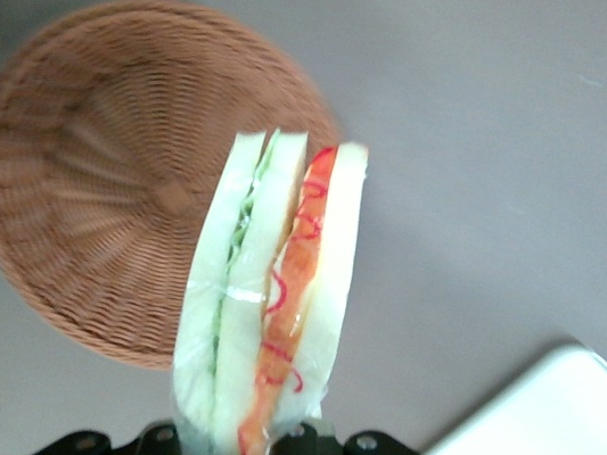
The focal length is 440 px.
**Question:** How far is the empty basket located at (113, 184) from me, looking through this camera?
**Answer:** Somewhere near 38.4cm.

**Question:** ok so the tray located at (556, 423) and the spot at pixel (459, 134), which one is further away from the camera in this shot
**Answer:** The tray located at (556, 423) is further away.

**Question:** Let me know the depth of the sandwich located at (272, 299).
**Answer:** Somewhere near 12.9cm.

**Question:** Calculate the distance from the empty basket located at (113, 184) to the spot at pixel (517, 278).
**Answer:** Somewhere around 37.9cm.

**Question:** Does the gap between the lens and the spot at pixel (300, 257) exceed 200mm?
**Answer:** no

